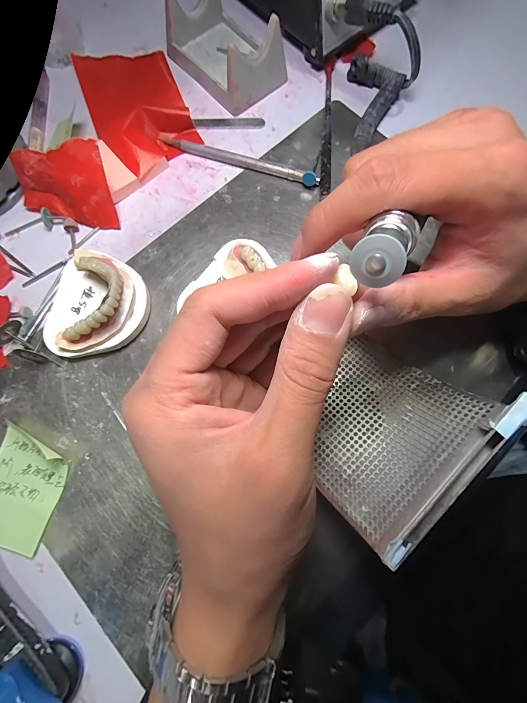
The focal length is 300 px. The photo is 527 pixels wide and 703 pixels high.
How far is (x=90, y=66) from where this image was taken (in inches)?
10.94

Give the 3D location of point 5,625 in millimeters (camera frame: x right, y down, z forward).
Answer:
(-140, 148, 163)

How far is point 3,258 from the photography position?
23.3 centimetres

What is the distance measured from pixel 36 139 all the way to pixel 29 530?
30.2 cm

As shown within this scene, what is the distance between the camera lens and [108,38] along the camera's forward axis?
28.9 cm

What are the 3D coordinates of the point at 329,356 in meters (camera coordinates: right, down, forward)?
(0.021, 0.001, 0.099)

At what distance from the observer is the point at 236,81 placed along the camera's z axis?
24.7cm

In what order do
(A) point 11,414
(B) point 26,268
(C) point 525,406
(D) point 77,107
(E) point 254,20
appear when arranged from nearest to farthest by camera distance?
(C) point 525,406 < (A) point 11,414 < (B) point 26,268 < (D) point 77,107 < (E) point 254,20

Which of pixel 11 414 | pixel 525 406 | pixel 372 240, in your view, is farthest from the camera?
pixel 11 414

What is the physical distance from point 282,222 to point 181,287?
0.096m

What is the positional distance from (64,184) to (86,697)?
12.97 inches

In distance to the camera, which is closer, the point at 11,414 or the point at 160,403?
the point at 160,403

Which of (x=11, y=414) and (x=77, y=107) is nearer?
(x=11, y=414)

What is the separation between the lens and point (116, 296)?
0.193m

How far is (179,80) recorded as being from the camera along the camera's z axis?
281 millimetres

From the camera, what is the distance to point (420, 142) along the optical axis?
0.375 ft

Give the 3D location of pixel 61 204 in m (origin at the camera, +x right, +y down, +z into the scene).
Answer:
(-0.158, -0.115, 0.237)

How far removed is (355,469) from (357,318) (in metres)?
0.105

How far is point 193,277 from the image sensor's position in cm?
23.0

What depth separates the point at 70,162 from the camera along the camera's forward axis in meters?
0.215

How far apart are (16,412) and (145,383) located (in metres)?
0.177

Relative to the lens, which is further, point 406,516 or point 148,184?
point 148,184

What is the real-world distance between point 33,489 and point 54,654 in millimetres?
90
